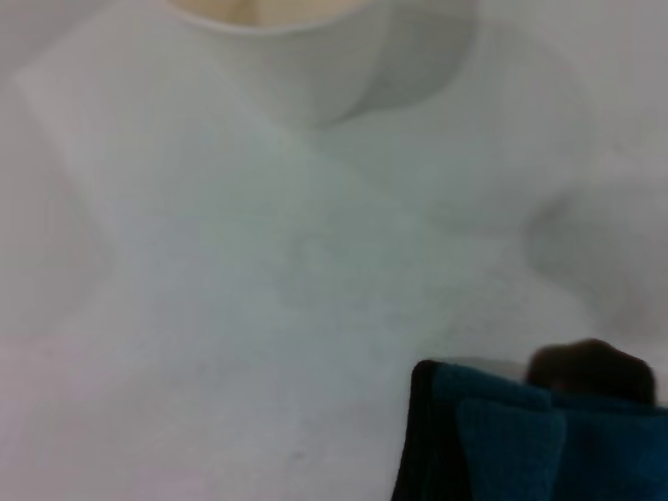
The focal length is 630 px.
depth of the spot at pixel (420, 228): 21 cm
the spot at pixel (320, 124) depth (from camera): 22 cm
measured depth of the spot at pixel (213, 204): 21 cm
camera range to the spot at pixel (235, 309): 21 cm
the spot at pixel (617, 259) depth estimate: 21 cm
